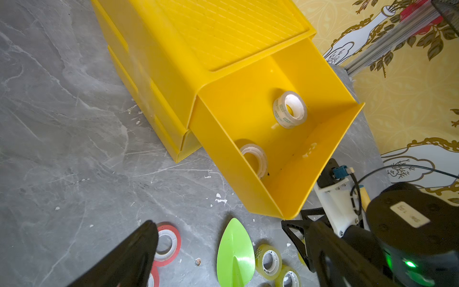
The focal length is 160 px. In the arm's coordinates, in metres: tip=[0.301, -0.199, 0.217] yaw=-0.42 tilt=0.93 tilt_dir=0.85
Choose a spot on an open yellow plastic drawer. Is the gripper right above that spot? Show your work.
Open yellow plastic drawer: at (327, 154)
Where the gripper would land: (185, 218)
Error right in the image ≈ 0.097 m
Error up in the image ≈ 0.055 m
Image right, in the arm's axes = (cos(yaw), sin(yaw)) = (cos(-0.42), sin(-0.42)) = (0.913, -0.408)
Image up, in the arm's axes = (-sin(yaw), cos(yaw)) = (0.408, 0.913)
Move = error right · image right + error up · image up = 0.097 · (0.913, -0.408) + 0.055 · (0.408, 0.913) = (0.111, 0.011) m
Target = tip + move = (0.301, -0.199) + (0.111, 0.011) = (0.412, -0.188) m
Distance to move = √(0.111² + 0.011²) = 0.112 m
Lined up (within 0.02 m)? 0.112 ≥ 0.02, so no
